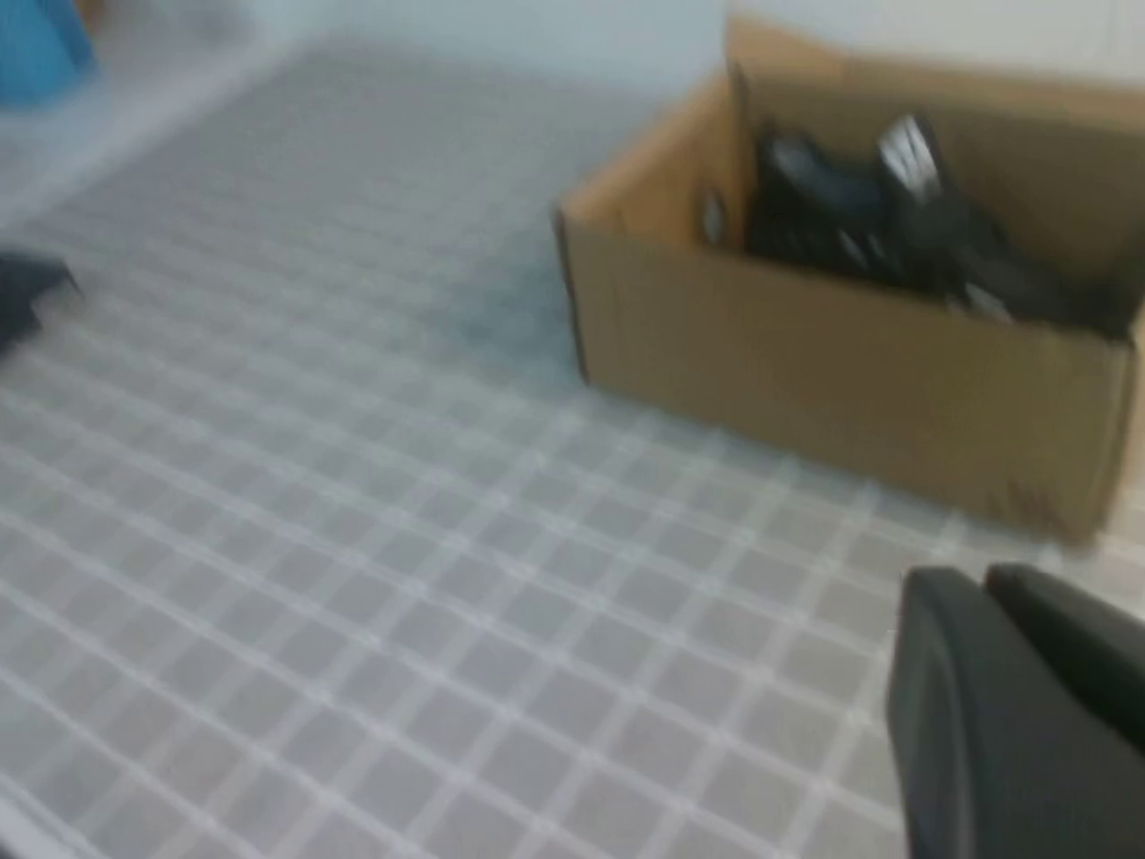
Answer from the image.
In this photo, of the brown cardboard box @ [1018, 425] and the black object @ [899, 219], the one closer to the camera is the brown cardboard box.
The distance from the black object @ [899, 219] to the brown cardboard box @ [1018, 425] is 15 centimeters.
